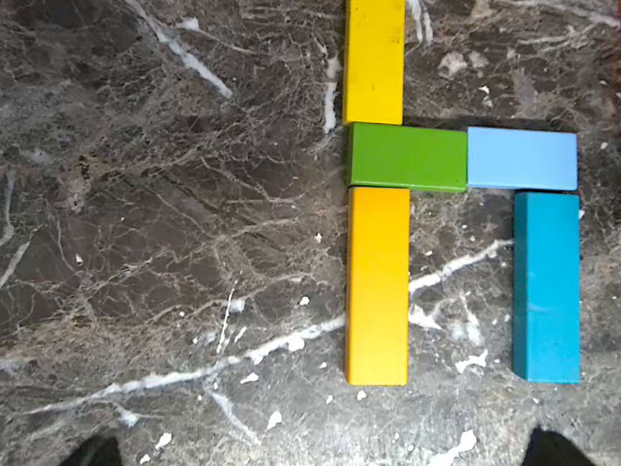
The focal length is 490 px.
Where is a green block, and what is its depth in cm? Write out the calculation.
Location: (407, 158)
Opposite edges: (350, 153), (467, 162)
Span in pixels = √((467 - 350)² + (162 - 153)²) = 117 px
Real span ≈ 6.1 cm
Distance from the camera = focal length · real span / span in pixels = 490 · 6.1 / 117 = 25.5 cm
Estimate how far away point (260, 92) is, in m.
0.258
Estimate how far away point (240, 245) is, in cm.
25.0
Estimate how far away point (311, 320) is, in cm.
25.0
